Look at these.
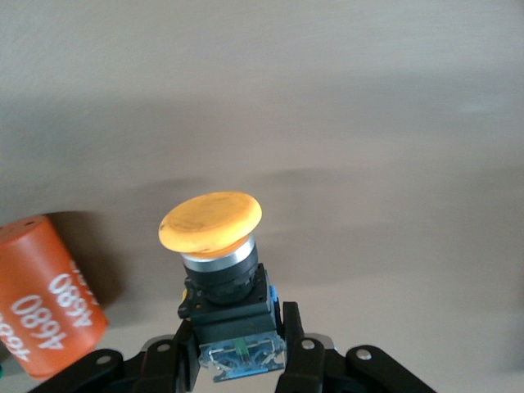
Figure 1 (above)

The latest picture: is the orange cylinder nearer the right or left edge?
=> left
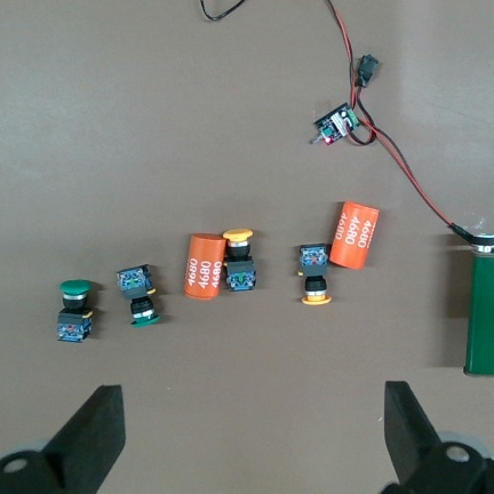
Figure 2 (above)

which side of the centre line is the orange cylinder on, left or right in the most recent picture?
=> right
